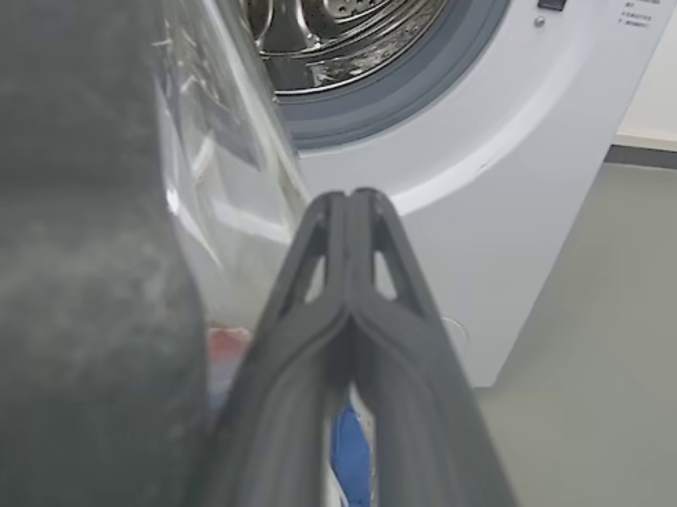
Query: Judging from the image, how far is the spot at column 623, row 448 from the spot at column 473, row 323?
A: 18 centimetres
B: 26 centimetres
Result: B
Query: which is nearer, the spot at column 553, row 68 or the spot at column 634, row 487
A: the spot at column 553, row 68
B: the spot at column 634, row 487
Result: A
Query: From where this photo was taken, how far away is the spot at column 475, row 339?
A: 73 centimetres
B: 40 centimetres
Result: A
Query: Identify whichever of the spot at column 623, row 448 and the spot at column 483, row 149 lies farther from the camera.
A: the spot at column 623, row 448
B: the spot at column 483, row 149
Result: A
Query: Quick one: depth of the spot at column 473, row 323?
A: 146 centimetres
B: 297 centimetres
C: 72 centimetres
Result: C
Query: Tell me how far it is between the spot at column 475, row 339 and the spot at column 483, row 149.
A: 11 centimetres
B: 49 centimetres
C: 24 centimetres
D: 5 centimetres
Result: C
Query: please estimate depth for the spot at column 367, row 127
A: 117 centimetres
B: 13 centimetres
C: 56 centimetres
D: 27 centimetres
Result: C
